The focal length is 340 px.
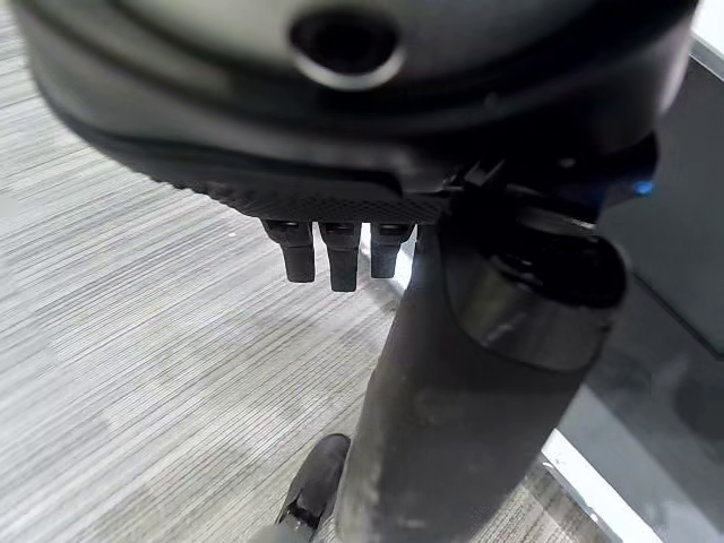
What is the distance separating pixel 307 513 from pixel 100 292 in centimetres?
50.6

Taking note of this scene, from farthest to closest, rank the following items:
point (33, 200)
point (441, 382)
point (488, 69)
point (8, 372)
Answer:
point (33, 200) > point (8, 372) > point (441, 382) > point (488, 69)

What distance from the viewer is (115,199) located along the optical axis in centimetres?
67.6

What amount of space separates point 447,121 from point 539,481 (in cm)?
67.6

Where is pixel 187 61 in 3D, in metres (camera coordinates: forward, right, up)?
(0.050, -0.028, 0.033)

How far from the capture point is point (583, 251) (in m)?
0.06

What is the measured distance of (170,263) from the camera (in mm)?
632

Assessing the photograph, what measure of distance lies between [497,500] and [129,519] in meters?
0.61

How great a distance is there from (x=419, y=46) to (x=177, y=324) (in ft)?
2.13

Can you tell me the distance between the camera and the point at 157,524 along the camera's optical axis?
1.554 ft

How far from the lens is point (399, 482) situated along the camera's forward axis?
8.7 cm

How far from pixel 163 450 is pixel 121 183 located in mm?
528

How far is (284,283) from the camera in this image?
64.5 cm

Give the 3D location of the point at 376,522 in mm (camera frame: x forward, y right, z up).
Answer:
(94, 0, -65)

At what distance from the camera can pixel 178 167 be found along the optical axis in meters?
0.07

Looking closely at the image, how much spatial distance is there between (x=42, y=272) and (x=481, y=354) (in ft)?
2.66

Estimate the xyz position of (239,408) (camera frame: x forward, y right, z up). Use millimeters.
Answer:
(548, -220, -198)

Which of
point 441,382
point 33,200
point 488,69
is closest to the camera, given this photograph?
point 488,69

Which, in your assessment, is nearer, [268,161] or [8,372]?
[268,161]

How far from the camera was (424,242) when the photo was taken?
0.07 metres

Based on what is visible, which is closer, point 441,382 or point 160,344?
point 441,382

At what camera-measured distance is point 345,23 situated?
45mm
